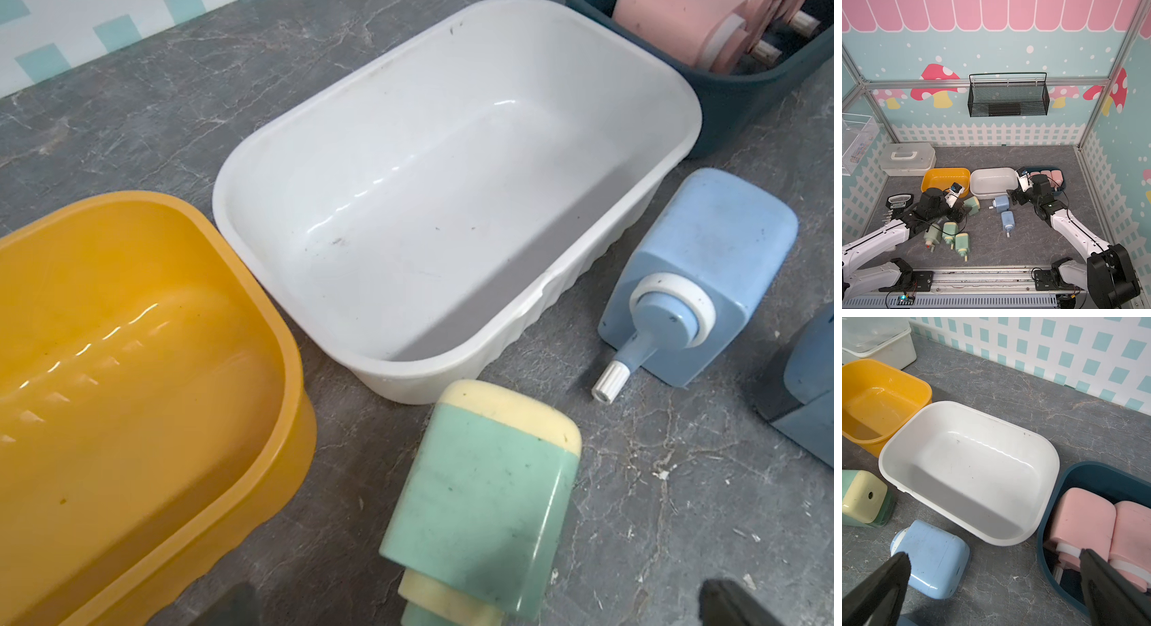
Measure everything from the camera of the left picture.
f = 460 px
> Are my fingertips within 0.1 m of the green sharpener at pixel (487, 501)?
Yes
